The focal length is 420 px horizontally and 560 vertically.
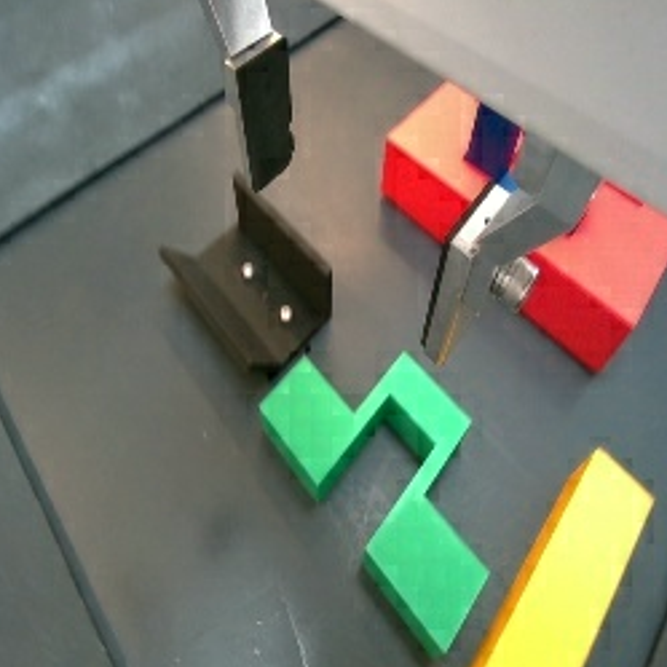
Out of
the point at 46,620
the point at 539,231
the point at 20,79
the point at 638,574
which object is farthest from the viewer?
the point at 20,79

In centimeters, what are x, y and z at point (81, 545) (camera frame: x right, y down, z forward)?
(-17.1, 10.8, 27.8)

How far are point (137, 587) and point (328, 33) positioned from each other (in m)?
0.54

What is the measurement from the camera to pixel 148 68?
0.47m

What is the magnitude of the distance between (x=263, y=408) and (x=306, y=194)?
20.1cm

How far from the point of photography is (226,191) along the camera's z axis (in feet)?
1.40

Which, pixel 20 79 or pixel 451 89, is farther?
pixel 20 79

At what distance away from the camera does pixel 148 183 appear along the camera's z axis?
431 mm

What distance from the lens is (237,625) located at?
260 mm

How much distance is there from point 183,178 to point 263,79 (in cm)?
31.4

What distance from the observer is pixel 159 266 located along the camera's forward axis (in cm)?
38.3

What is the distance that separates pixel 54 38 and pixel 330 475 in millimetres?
478

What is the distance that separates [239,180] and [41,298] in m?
0.20

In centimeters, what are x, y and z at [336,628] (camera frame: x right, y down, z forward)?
(0.2, 13.8, 26.1)

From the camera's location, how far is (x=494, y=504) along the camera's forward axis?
29.6 cm

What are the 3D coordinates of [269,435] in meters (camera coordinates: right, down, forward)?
(-0.047, 0.056, 0.307)

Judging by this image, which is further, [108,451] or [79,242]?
[79,242]

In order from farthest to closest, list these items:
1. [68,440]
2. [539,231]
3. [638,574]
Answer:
[68,440]
[638,574]
[539,231]

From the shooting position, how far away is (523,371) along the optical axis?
0.34 m

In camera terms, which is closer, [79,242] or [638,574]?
[638,574]

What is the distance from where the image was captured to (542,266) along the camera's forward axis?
0.33 m

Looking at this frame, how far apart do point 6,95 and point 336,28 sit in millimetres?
405

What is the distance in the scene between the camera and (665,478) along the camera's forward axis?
30.7 cm
